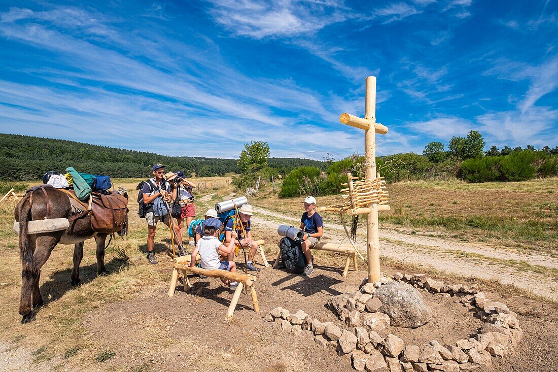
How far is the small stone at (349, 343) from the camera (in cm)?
338.7
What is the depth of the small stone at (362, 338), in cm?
343.2
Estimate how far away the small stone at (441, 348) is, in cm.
308.8
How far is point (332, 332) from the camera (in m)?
3.559
